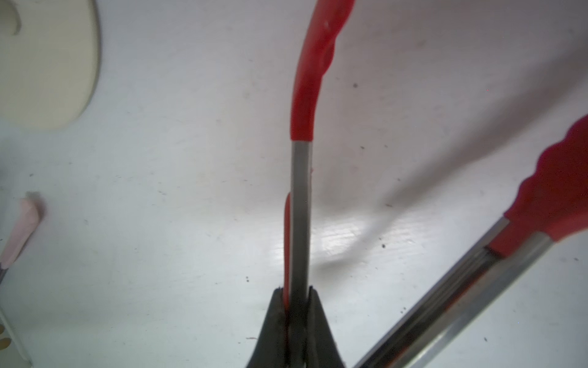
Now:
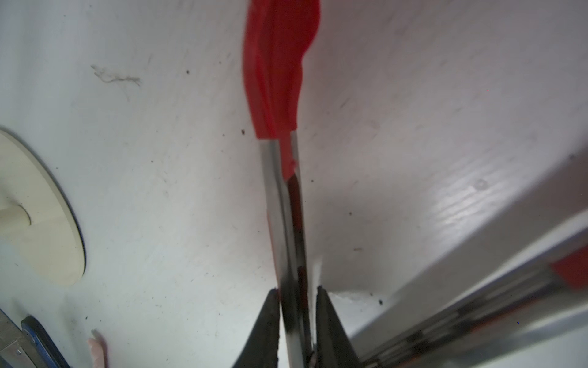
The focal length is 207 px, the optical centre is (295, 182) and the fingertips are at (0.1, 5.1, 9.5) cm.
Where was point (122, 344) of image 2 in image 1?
[74, 220]
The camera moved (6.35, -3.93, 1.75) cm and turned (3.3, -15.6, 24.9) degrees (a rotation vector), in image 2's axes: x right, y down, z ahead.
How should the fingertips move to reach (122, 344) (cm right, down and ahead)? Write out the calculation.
In image 1: (74, 220)
Lens distortion: small
Without the rotation = (74, 220) rotated by (-3.3, 15.6, -24.9) degrees = (195, 288)
Disparity in x = 195 - 122 = 73 px
Pixels from centre = 195 - 295 = -100 px
Depth = (focal length * move right - pixels from centre * move ahead) / disparity = (207 * 6.35 - (-100) * 1.75) / 73 = (1314.45 - (-175)) / 73 = 1489.45 / 73 = 20.4 cm
Right of the camera: about -17.2 cm
Down from the camera: about 15.0 cm
From the fingertips = (right, down, depth) - fingertips = (-17.2, 15.0, 20.4) - (0.1, 5.1, 9.5) = (-17.3, 9.9, 10.9) cm
Would the fingertips close on that exact spot? no
